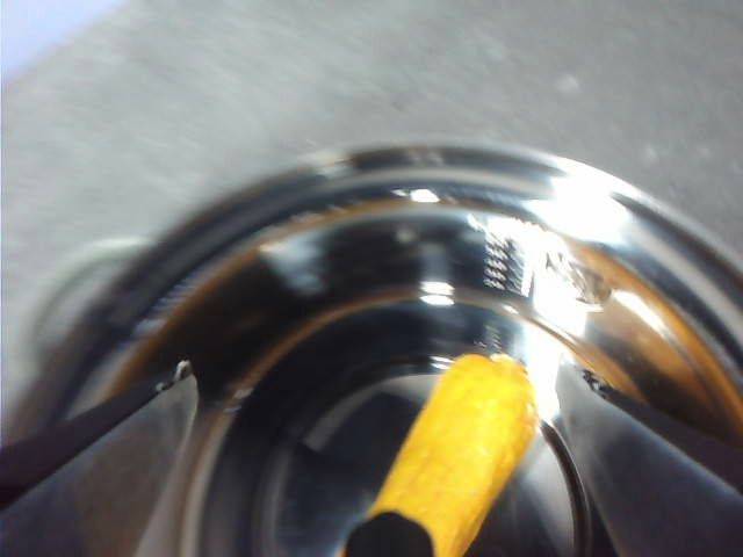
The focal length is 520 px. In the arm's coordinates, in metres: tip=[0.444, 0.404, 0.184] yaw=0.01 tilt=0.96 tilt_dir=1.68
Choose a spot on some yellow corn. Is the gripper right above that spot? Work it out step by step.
Yellow corn: pixel (464, 454)
Where the gripper would land: (404, 450)
Offset right in the picture ~ 0.022 m
Offset up in the picture ~ -0.003 m
Picture right, in the arm's axes = (cos(yaw), sin(yaw)) = (cos(0.01), sin(0.01)) = (1.000, 0.010)
Picture up, in the arm's axes = (-sin(yaw), cos(yaw)) = (-0.010, 1.000)
Move = offset right * picture right + offset up * picture up = 0.022 * (1.000, 0.010) + (-0.003) * (-0.010, 1.000) = (0.022, -0.003) m
New position = tip + move = (0.444, 0.404) + (0.022, -0.003) = (0.466, 0.401) m
Distance to move = sqrt(0.022**2 + (-0.003)**2) = 0.022 m
Lined up (within 0.02 m)? 0.022 >= 0.02, so no
